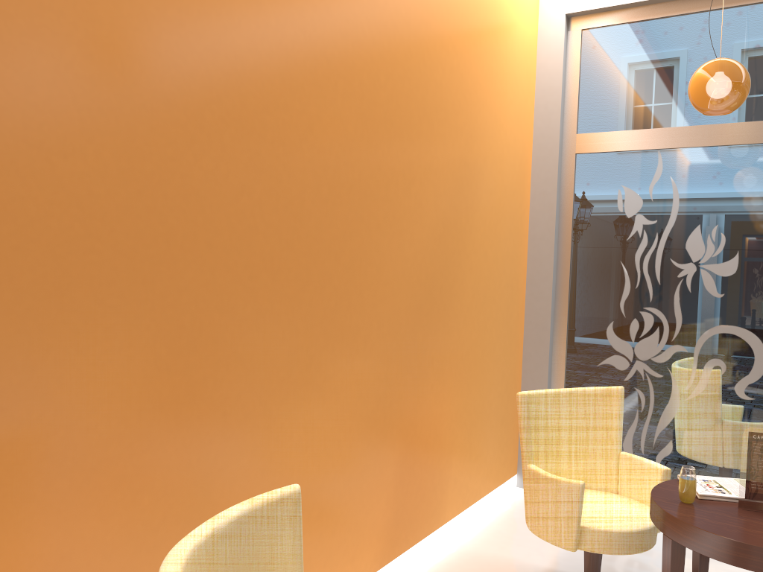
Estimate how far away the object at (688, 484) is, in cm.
274.5
